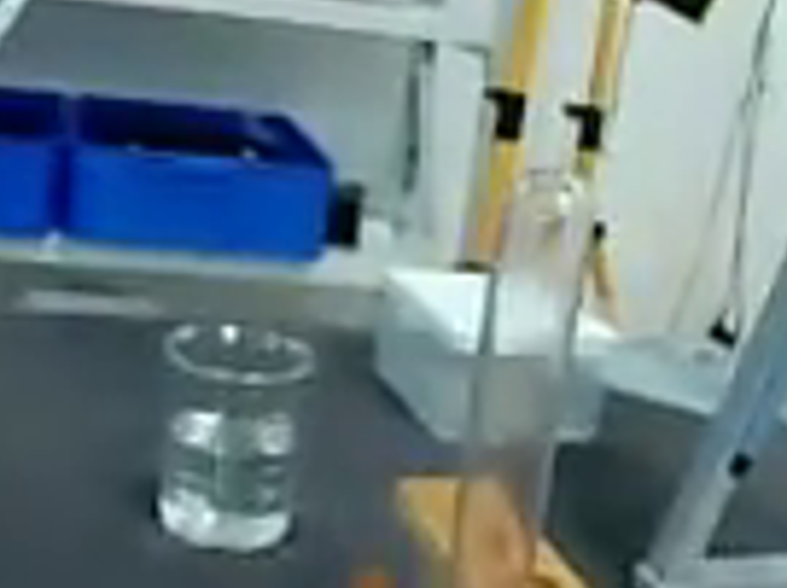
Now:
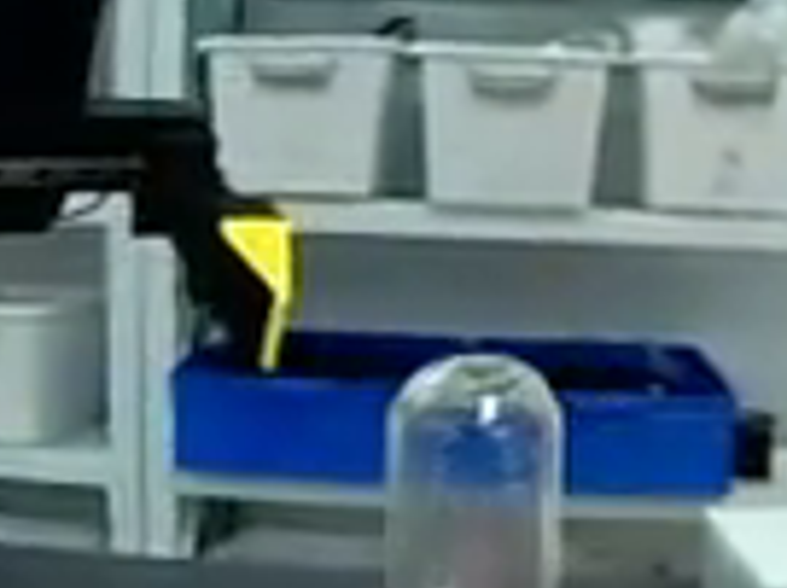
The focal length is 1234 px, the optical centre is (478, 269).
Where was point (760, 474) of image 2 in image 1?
[350, 240]
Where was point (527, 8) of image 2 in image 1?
out of view
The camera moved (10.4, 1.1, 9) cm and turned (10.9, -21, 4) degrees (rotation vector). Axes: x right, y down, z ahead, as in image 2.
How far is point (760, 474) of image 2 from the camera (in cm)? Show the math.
Match in image 1: (350, 240)
Lens distortion: too large to triangulate
Depth by eye ~ 190.7 cm
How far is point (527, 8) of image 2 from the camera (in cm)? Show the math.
Match in image 1: out of view, so can't triangulate
Depth by eye ~ 222.9 cm
